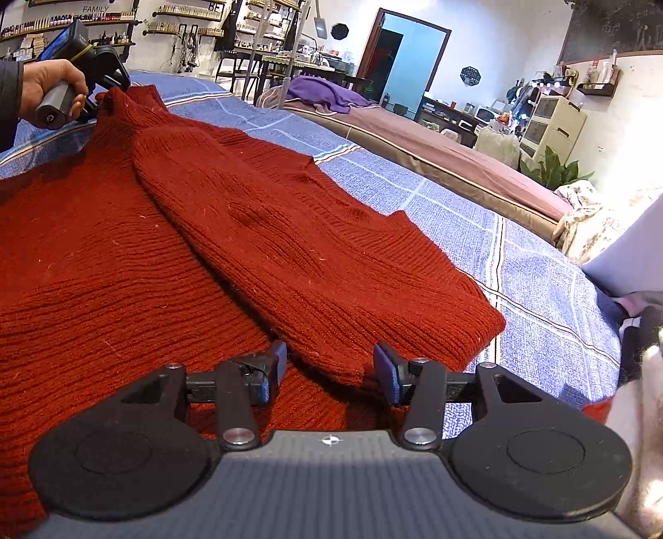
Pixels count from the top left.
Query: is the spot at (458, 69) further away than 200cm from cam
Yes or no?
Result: Yes.
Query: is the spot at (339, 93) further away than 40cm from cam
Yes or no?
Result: Yes.
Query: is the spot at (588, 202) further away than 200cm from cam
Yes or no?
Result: No.
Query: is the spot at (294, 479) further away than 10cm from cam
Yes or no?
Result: No.
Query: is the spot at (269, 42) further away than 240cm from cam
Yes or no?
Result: Yes.
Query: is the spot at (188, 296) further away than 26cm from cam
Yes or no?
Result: No.
